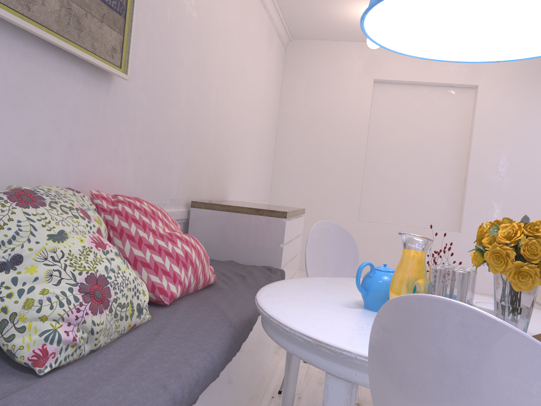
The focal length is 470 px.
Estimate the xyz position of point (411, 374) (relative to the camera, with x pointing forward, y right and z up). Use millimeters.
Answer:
(748, 226, -274)

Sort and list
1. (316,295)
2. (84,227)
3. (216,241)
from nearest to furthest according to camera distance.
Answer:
(84,227)
(316,295)
(216,241)

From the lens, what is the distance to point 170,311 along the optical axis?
5.70 ft

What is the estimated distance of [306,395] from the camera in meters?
2.28

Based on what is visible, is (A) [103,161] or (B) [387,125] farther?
(B) [387,125]

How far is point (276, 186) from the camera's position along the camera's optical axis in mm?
6078

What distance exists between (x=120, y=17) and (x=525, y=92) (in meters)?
5.09

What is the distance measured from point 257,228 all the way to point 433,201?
3.51 meters

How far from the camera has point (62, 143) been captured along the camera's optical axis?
1.81 meters

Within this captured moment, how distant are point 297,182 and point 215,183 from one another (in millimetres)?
2392

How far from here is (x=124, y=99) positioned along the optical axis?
223 cm

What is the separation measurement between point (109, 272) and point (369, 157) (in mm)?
5017

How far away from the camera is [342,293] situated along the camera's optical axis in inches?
66.8

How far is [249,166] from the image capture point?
4804 millimetres

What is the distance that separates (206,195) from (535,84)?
14.1 feet

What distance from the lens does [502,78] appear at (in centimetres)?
556

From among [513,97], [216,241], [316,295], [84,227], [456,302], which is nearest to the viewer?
[456,302]

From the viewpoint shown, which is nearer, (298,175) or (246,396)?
(246,396)

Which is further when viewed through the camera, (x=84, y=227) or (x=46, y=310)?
(x=84, y=227)

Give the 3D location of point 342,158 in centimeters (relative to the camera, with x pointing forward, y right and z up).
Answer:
(592, 91, 56)

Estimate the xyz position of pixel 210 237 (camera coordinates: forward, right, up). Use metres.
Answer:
(3.12, -0.40, -0.23)

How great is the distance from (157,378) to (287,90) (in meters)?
5.26

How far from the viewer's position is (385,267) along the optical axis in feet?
4.92
